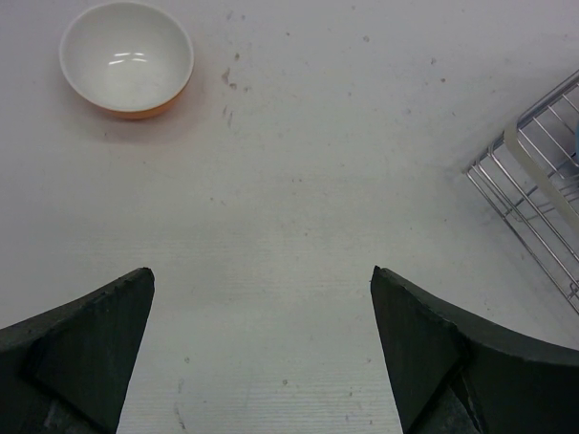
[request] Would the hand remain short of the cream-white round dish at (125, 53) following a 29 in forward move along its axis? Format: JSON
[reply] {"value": false}
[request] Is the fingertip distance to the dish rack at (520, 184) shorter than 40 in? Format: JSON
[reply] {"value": true}
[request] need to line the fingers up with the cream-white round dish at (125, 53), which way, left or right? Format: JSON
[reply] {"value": "left"}
